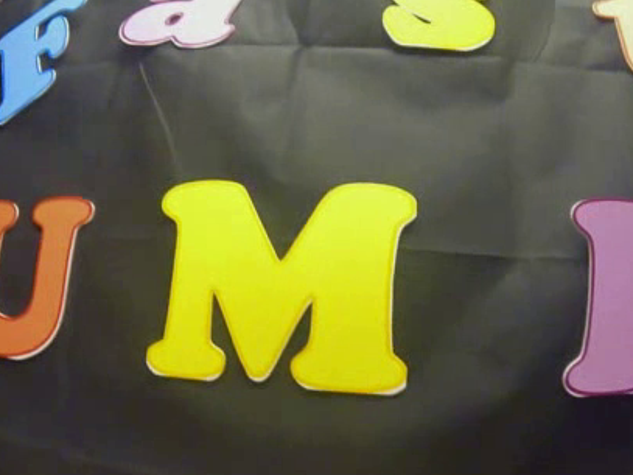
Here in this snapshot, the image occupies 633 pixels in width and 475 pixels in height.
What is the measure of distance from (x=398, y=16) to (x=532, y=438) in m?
0.81

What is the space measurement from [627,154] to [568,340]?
1.139 ft

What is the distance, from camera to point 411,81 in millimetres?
760

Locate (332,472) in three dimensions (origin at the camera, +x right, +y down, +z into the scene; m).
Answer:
(0.016, 0.351, 0.595)

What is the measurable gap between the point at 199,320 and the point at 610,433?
2.003 feet

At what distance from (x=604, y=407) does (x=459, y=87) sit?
587 mm

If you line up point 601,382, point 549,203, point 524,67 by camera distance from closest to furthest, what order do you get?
1. point 601,382
2. point 549,203
3. point 524,67

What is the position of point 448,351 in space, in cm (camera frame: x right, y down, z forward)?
(17.3, 16.6, 62.1)

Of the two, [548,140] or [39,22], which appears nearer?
[548,140]

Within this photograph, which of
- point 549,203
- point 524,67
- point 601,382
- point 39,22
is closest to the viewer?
point 601,382

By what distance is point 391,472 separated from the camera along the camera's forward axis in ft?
1.92

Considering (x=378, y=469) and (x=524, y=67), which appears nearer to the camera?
(x=378, y=469)

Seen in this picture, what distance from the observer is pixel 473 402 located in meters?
0.59

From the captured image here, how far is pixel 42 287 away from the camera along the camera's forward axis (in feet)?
2.35

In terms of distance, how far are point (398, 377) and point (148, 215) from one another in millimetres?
451

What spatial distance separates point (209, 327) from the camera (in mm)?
668

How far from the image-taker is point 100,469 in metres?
0.63

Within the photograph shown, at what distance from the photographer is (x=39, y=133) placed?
816 millimetres

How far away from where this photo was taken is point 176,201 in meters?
0.73

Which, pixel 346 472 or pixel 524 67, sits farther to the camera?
pixel 524 67

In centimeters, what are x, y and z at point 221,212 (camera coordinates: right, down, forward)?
(-13.7, -4.3, 71.4)

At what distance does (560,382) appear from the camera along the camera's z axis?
0.59 metres

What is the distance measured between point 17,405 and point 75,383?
5.33 inches
